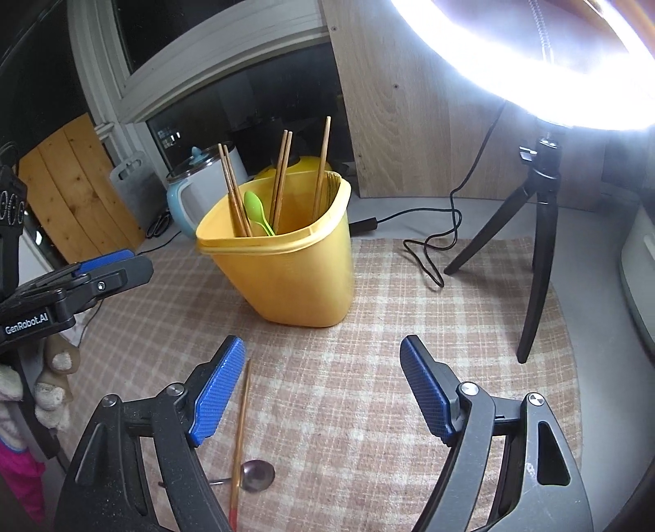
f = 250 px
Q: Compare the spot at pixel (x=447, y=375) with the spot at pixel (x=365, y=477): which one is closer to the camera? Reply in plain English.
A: The spot at pixel (x=447, y=375) is nearer.
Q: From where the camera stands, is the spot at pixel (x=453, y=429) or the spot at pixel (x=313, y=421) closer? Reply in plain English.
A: The spot at pixel (x=453, y=429) is nearer.
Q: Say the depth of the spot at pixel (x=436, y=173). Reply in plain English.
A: About 0.385 metres.
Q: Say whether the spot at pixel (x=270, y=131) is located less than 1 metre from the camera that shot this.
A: yes
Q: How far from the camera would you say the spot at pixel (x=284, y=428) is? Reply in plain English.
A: That's 0.209 metres.
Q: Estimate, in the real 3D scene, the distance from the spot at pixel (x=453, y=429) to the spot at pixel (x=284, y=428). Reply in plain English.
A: Somewhere around 0.200 metres.
